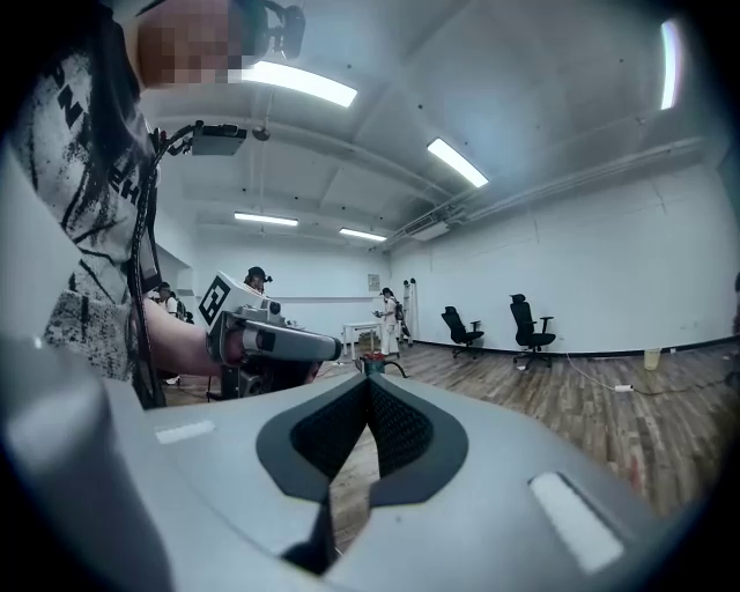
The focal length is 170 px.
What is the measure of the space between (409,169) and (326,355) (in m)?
3.473

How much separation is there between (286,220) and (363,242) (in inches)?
101.00

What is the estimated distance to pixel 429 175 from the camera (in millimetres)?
2847

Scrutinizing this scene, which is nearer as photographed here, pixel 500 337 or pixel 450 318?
pixel 500 337

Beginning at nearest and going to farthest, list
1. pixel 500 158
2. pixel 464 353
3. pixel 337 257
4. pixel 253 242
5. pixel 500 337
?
1. pixel 500 158
2. pixel 500 337
3. pixel 464 353
4. pixel 253 242
5. pixel 337 257

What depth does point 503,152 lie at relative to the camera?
2.098m

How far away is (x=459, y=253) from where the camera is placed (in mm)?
3807

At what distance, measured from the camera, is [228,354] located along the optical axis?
0.153m

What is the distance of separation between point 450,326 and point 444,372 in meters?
1.262

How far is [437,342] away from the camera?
168.20 inches

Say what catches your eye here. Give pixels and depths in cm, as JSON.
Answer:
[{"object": "vacuum cleaner", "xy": [372, 367], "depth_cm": 237.5}]

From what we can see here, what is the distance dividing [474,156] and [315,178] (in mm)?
2845

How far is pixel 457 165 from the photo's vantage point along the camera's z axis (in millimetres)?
1806

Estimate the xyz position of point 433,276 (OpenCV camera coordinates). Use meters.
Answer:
(1.672, -0.404, 4.453)

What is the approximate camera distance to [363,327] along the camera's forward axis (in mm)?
3845

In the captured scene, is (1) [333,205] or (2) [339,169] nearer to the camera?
(2) [339,169]

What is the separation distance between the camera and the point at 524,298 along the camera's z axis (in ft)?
8.190

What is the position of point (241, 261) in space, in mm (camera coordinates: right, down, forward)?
(-3080, -729, 3634)
